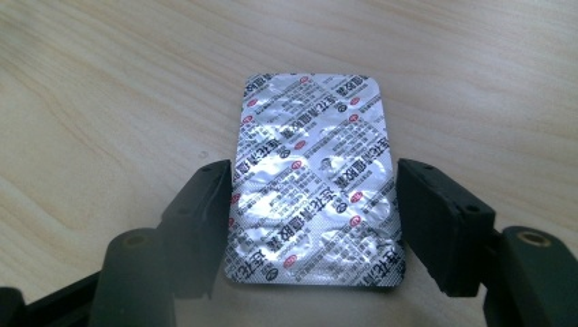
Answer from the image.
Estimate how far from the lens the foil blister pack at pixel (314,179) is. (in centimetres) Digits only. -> 9.5
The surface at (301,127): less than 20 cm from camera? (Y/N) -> Y
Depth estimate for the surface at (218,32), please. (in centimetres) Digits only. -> 16.4
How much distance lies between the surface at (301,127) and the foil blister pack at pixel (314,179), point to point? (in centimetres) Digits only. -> 2.2
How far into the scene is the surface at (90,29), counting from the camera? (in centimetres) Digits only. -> 16.5
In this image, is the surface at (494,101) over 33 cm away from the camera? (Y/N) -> N
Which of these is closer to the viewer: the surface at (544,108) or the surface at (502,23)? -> surface at (544,108)
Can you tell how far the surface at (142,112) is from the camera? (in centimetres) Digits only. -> 13.8
